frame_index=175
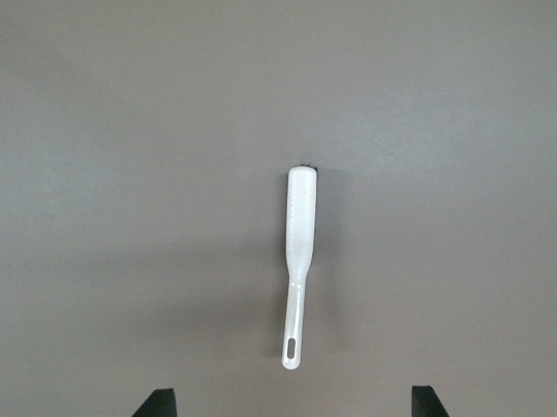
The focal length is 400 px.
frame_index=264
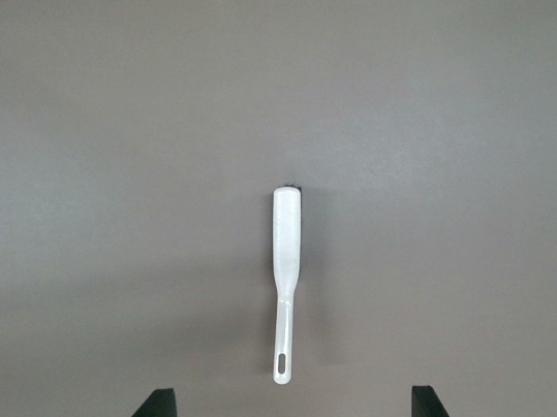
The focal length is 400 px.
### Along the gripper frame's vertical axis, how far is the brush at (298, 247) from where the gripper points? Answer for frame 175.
0.017 m up.

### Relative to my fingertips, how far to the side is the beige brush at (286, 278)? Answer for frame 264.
0.035 m to the left.

